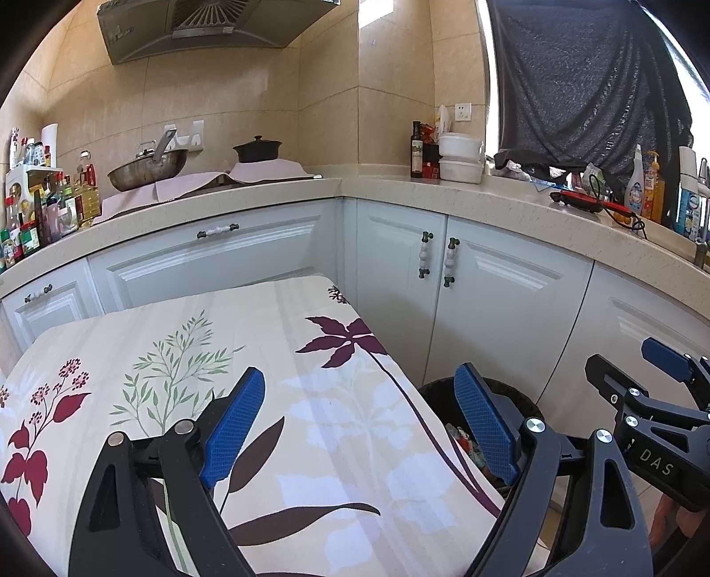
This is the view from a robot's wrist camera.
The bin located at (524, 399) or the floral-clothed table located at (178, 354): which one is nearer the camera? Return JSON.
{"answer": "floral-clothed table"}
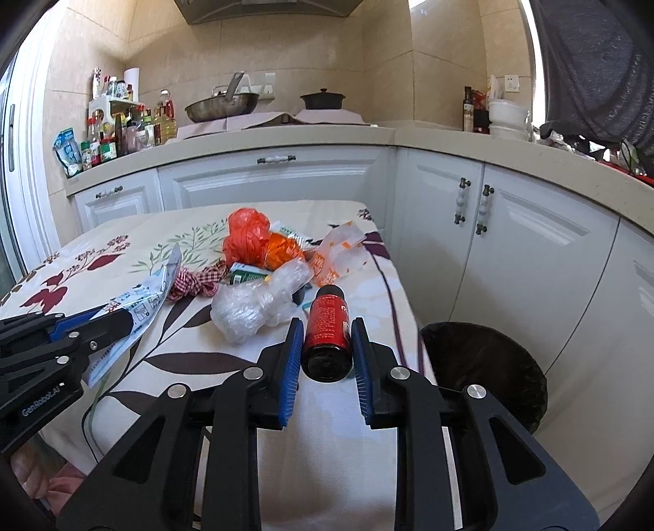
The bin located at (486, 367) or the red bottle located at (328, 327): which one is nearer the camera? Return JSON.
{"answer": "red bottle"}
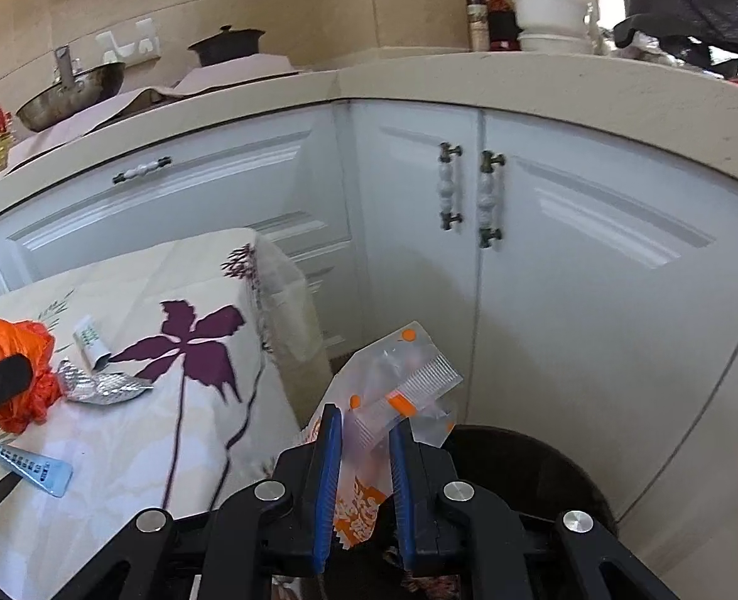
The foil blister pack located at (105, 385) or the dark round trash bin located at (522, 482): which one is nearer the camera? Return JSON.
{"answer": "foil blister pack"}
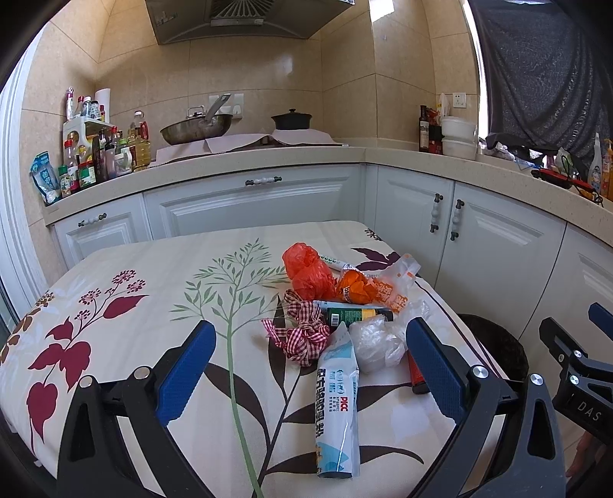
The flowered tablecloth located at (153, 276) or the red plastic bag located at (307, 270): which one is nearer the camera? Return JSON.
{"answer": "red plastic bag"}
